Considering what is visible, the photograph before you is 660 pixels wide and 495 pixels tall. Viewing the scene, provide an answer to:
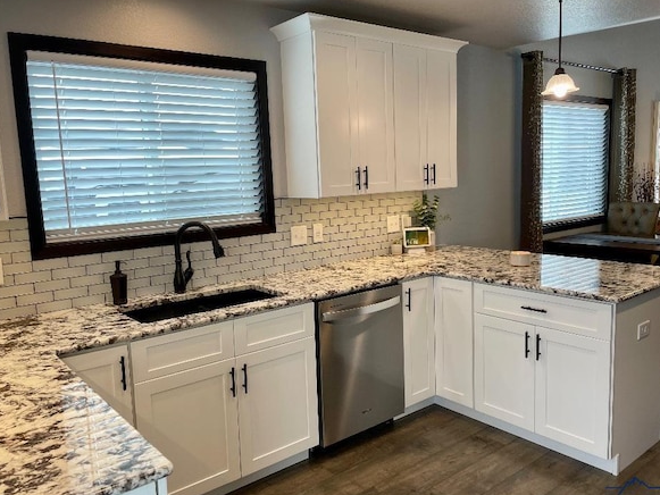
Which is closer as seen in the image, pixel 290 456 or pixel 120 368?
pixel 120 368

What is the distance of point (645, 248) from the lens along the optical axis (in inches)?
179

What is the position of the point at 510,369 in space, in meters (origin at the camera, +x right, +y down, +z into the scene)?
(0.99, 0.67, 3.06)

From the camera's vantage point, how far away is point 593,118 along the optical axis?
5775 millimetres

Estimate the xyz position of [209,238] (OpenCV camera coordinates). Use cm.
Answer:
(-67, -5, 311)

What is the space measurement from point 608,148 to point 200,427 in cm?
524

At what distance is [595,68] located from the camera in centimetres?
562

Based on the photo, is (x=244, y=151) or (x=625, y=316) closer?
(x=625, y=316)

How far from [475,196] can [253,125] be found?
2.05 metres

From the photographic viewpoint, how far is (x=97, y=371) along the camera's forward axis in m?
2.19

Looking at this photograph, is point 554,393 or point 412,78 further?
point 412,78

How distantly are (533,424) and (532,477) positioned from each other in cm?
32

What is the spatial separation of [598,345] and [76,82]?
2752mm

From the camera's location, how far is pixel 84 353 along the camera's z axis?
2.15 metres

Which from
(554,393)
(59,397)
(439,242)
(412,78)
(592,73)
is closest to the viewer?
(59,397)

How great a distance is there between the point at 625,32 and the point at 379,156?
166 inches

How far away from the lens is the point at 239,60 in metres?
3.15

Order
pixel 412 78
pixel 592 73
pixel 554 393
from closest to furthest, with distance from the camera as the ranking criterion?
pixel 554 393, pixel 412 78, pixel 592 73

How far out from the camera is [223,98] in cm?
315

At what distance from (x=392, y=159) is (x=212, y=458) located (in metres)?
2.03

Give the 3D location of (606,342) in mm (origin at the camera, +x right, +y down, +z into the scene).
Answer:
(1278, 439, 2586)

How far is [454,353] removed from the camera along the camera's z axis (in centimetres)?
336

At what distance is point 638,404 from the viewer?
279 centimetres
